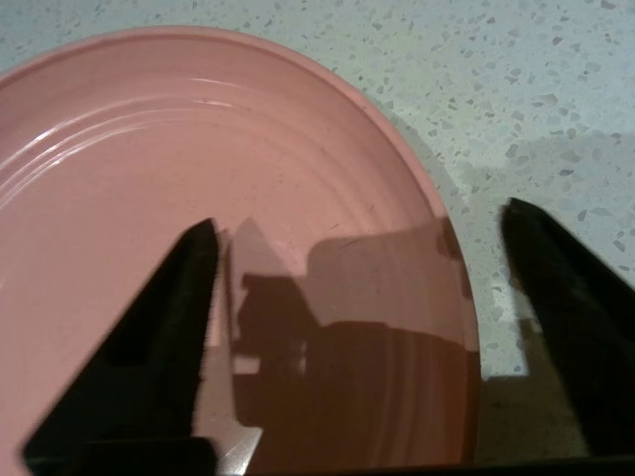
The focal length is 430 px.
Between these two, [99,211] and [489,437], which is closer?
[489,437]

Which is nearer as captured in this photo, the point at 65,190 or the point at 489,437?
the point at 489,437

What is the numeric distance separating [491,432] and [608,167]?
0.080m

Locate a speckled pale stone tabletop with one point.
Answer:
(606,98)

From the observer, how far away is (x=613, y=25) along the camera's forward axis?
12.6 cm

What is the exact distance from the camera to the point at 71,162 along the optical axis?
158 mm

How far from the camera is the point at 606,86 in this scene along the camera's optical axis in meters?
0.122

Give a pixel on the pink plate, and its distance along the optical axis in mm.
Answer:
(130, 199), 152 mm

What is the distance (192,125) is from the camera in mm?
152

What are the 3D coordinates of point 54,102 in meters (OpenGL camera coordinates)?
(-0.094, 0.048, -0.158)

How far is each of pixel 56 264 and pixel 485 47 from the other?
0.534 feet

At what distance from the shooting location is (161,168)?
5.99 inches

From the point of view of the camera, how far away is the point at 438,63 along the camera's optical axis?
14.0cm

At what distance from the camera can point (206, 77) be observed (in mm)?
148

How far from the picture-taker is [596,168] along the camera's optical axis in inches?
4.63

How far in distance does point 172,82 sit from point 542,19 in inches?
4.89

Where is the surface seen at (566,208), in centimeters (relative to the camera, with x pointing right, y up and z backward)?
(7.0, 0.8, -11.8)

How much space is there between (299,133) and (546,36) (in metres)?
0.083
